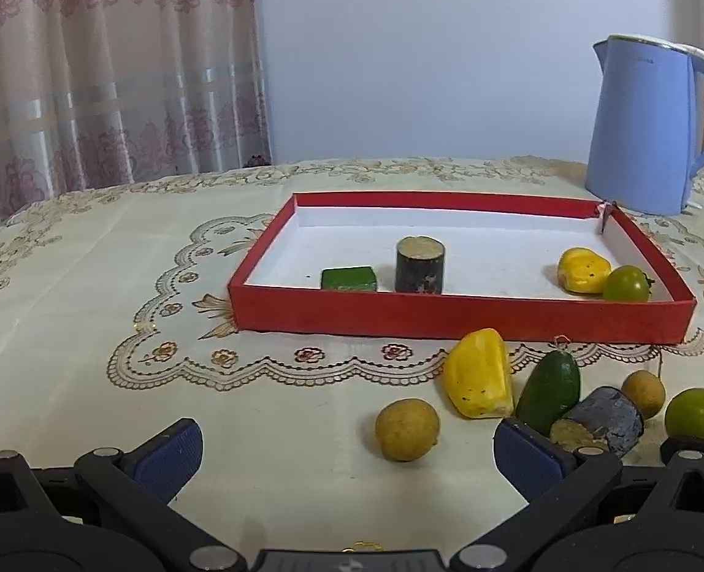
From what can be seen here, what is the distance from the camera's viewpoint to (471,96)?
1.137 metres

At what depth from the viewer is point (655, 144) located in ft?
1.545

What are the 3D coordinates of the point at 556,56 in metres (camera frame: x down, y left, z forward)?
(-0.601, -0.525, 0.996)

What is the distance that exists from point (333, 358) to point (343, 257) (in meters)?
0.133

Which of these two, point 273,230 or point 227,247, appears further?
point 227,247

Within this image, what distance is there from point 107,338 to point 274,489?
186 mm

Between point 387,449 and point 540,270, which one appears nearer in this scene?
point 387,449

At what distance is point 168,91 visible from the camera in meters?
1.043

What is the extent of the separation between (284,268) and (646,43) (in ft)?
1.681

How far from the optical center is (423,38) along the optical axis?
3.615 ft

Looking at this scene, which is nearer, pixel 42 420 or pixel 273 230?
pixel 42 420

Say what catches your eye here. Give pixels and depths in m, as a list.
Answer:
- green chunk (349, 278): 0.291 m
- green tomato-like fruit (627, 284): 0.282 m
- red tray (460, 322): 0.271 m
- dark cylinder (419, 264): 0.303 m
- yellow wedge (478, 374): 0.224 m
- yellow fruit (584, 271): 0.317 m

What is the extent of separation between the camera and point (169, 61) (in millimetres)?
1019

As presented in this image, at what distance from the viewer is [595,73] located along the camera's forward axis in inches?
38.50

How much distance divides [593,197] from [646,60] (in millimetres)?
204

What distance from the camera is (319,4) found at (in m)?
1.141

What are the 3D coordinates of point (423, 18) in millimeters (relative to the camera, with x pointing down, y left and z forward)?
(-720, -191, 1074)

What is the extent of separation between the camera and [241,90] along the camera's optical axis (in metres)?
1.297
